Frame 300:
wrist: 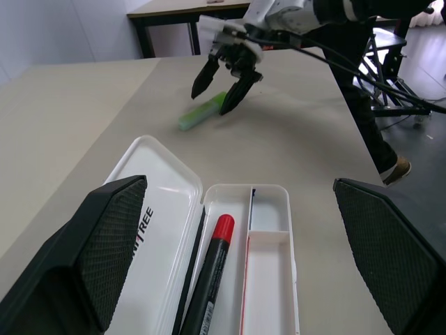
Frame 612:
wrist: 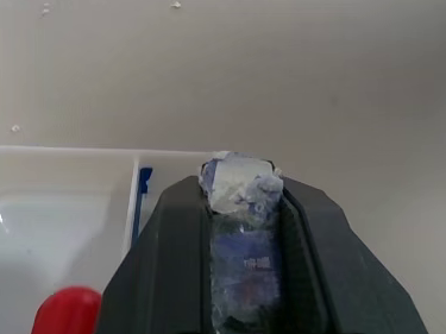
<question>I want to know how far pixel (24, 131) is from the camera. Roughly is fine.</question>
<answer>14 cm</answer>
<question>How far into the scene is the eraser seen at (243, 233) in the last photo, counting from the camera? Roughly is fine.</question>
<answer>8 cm</answer>
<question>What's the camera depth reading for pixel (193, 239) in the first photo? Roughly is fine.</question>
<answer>26 cm</answer>
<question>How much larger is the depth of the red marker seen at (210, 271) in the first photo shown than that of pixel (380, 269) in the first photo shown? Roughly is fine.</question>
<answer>15 cm</answer>
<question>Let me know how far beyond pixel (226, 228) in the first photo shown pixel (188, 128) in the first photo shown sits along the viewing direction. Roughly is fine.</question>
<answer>19 cm</answer>
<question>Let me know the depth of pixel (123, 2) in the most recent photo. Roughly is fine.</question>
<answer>20 cm</answer>
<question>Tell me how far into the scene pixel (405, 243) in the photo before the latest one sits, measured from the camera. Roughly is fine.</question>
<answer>6 cm</answer>
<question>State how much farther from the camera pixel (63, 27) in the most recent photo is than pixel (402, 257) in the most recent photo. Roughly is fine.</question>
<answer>6 cm</answer>
